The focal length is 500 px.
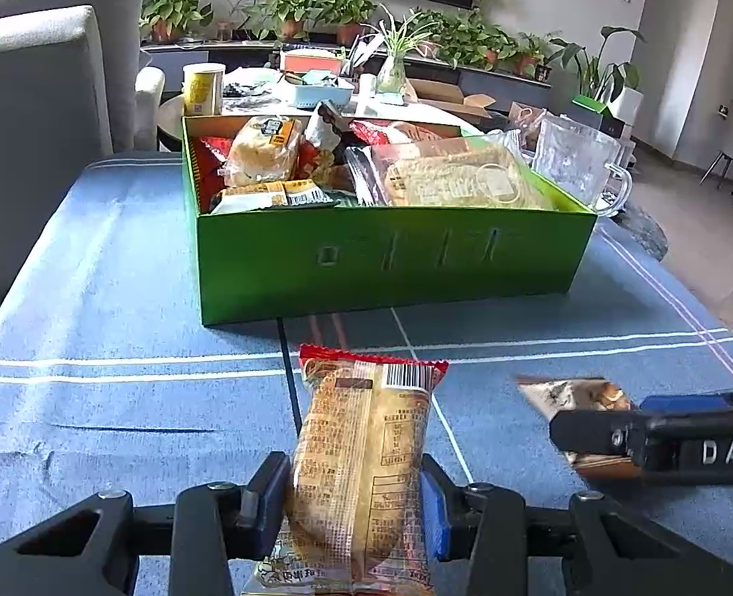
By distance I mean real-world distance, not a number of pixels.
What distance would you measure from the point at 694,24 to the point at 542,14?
1744mm

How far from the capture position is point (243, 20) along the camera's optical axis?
2156mm

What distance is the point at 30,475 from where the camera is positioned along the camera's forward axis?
16.5cm

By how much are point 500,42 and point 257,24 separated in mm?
1294

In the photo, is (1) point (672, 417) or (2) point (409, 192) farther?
(2) point (409, 192)

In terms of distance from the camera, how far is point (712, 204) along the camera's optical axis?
3061mm

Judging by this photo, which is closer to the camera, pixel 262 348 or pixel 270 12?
pixel 262 348

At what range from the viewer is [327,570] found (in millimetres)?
110

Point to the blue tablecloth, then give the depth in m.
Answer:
(113,315), 0.259 m

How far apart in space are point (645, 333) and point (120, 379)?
348mm

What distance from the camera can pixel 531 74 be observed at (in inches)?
101.81

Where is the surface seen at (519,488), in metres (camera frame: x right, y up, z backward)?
(0.069, -0.084, -0.204)

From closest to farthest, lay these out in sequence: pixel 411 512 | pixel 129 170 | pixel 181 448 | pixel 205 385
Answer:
pixel 411 512
pixel 181 448
pixel 205 385
pixel 129 170

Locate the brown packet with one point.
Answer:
[571, 393]

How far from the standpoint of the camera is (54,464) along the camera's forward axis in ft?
0.565

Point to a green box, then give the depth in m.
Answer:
(391, 263), 0.286 m

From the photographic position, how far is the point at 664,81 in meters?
3.351

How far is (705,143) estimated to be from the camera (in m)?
3.555

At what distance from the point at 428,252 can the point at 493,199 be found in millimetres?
70

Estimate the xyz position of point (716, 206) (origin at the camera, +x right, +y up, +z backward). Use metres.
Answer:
(2.644, 0.764, -3.044)
